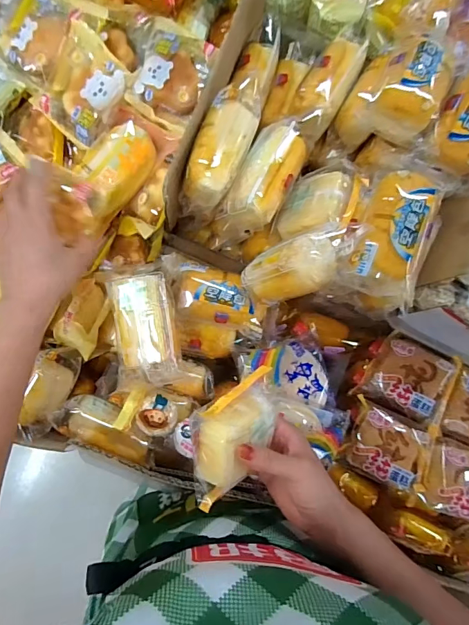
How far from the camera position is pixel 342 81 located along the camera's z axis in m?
0.507

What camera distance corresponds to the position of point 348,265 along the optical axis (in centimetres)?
42.5

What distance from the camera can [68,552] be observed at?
1.272 m

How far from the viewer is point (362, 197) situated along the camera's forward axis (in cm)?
47.5

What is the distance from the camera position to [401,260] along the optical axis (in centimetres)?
42.1

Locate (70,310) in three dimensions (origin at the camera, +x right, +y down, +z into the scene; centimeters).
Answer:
(-19.4, -0.1, 47.8)

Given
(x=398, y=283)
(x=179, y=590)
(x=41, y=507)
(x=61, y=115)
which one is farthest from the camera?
(x=41, y=507)

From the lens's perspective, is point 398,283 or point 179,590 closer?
point 179,590

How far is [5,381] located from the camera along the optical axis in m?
0.341

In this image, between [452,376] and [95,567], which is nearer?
[95,567]

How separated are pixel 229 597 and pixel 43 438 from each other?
308 millimetres

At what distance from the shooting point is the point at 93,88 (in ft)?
1.548

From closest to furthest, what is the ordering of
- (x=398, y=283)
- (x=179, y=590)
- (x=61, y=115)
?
(x=179, y=590), (x=398, y=283), (x=61, y=115)

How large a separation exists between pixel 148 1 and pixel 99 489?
134.0cm

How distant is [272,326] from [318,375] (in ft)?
0.273

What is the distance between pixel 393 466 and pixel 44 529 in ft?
4.074

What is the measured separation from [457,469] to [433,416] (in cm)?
6.6

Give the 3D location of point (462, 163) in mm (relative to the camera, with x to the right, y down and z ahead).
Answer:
(219, -140, 446)

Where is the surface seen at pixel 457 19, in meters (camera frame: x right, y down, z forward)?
(0.233, -0.306, 0.506)

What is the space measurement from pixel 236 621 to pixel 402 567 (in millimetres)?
189

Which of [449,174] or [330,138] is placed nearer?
[449,174]

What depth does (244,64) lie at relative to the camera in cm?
52.6

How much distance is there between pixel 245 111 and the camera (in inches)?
17.69
